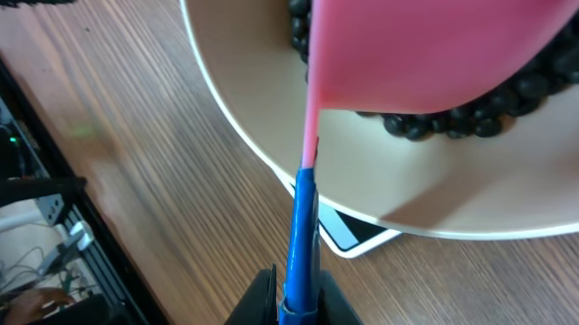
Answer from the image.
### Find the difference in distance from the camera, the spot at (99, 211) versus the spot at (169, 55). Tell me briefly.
Something like 121 millimetres.

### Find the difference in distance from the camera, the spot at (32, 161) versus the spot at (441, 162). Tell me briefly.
Something like 267 millimetres.

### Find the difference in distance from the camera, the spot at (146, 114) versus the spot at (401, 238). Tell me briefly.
Something like 101 millimetres.

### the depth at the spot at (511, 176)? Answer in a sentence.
The camera is 101 millimetres from the spot at (511, 176).

